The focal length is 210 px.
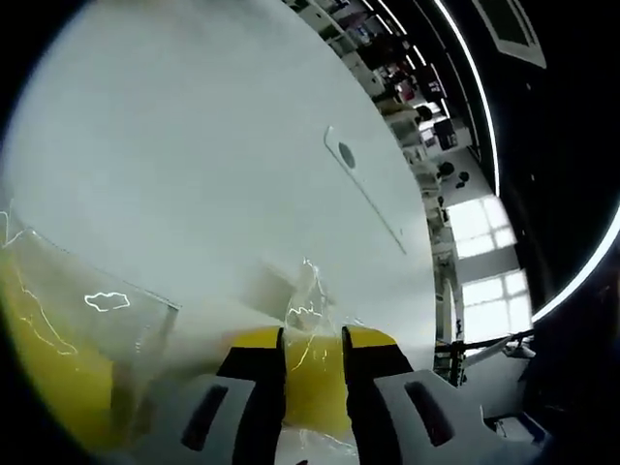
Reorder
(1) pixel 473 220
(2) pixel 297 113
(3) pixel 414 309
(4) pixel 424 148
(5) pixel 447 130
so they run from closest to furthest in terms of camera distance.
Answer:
(2) pixel 297 113 < (3) pixel 414 309 < (5) pixel 447 130 < (4) pixel 424 148 < (1) pixel 473 220

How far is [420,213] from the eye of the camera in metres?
0.786

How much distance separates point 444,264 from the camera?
13.679 feet

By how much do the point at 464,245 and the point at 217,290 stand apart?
5.557 meters

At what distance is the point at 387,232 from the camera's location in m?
0.343

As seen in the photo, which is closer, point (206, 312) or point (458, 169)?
point (206, 312)

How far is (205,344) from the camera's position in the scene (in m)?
0.086

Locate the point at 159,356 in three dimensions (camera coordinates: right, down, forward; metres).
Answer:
(-0.075, 0.060, 0.064)

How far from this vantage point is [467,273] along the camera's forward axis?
149.68 inches

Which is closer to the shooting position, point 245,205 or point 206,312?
point 206,312

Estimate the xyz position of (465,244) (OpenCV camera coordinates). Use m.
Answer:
(3.799, 0.308, 4.111)

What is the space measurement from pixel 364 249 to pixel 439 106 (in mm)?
7110

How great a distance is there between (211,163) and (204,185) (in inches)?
0.70

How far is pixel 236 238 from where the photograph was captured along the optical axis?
0.395 ft

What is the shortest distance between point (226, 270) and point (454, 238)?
221.08 inches

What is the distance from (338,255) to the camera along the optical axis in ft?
0.669

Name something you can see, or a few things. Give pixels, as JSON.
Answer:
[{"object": "yellow silicone block", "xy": [312, 388]}]

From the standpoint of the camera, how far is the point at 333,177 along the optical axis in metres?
0.238
